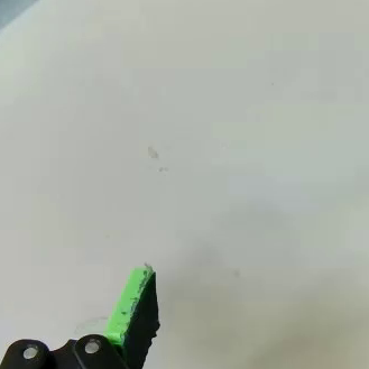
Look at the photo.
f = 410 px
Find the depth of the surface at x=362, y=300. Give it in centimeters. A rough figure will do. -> Approximately 22 cm.
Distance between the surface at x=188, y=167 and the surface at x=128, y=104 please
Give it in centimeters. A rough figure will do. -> About 6 cm.
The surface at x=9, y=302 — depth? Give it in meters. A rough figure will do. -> About 0.29 m from the camera.
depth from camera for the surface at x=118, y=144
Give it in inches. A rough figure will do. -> Estimated at 11 in.
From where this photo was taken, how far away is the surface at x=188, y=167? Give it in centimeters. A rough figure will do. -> Roughly 26 cm.
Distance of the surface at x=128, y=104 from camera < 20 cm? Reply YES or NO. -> NO
